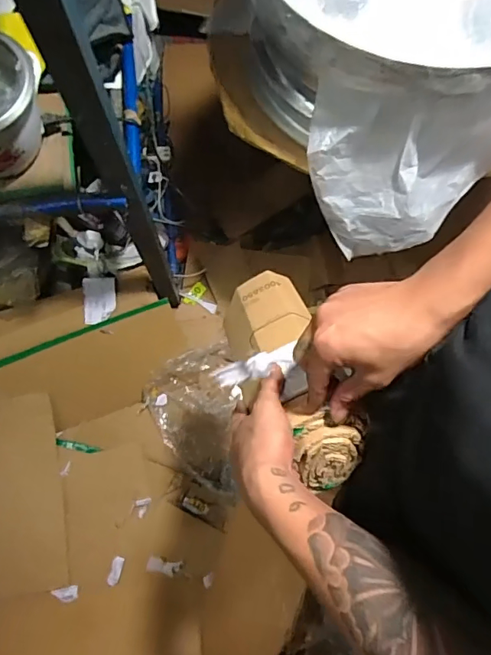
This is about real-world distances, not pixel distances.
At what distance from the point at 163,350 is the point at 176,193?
1.562 feet

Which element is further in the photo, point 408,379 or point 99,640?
point 99,640

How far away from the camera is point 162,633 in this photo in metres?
1.227

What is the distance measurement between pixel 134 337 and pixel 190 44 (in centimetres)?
116.9

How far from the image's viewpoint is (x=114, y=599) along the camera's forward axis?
1.288 m

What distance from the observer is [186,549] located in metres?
1.299

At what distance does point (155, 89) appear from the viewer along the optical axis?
57.85 inches

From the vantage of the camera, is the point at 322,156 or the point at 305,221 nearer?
the point at 322,156

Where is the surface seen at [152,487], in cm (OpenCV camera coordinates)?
(-26.7, 45.8, 135.8)

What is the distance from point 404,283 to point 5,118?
2.122 ft

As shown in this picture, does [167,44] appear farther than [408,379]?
Yes

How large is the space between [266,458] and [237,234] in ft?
3.985

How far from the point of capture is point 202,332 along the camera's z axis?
1.513 metres

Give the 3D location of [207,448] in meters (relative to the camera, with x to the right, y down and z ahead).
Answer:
(-0.110, 0.346, 1.368)

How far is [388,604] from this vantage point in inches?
12.02

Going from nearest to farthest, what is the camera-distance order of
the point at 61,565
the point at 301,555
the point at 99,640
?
the point at 301,555 → the point at 99,640 → the point at 61,565

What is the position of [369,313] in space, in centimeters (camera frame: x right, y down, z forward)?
(9.4, -1.1, 37.0)

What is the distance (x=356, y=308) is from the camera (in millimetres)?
377

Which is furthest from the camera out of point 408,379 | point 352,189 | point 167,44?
point 167,44

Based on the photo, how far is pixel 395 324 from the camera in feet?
1.184

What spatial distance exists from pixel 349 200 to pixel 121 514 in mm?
1082

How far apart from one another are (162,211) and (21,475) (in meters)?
0.898

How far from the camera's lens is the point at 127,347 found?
4.732 feet
